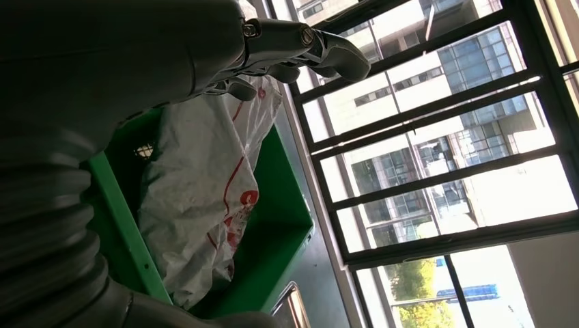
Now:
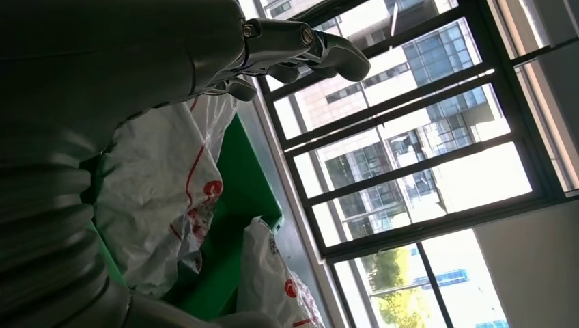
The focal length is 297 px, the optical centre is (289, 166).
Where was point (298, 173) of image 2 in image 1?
[323, 176]
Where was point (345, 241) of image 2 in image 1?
[369, 248]
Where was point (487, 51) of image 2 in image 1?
[532, 57]
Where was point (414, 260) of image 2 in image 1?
[440, 271]
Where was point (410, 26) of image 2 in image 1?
[446, 30]
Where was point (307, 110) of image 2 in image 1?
[335, 113]
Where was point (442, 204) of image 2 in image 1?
[473, 216]
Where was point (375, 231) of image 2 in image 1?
[399, 239]
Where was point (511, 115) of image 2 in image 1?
[556, 125]
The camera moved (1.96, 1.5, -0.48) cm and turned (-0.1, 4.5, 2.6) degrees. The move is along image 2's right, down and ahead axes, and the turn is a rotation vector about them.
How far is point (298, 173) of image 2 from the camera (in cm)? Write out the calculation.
Match in image 1: (323, 176)
Lens distortion: small
Corrected for the turn = (323, 176) rotated by (0.1, -4.5, -2.6) degrees = (300, 174)
Shift in x = 300 - 298 = 2 px, too small to triangulate
Estimated depth: about 298.4 cm
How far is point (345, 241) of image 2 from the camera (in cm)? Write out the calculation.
Match in image 1: (369, 248)
Lens distortion: small
Corrected for the turn = (369, 248) rotated by (0.1, -4.5, -2.6) degrees = (348, 243)
Shift in x = 348 - 345 = 3 px, too small to triangulate
Estimated depth: about 290.0 cm
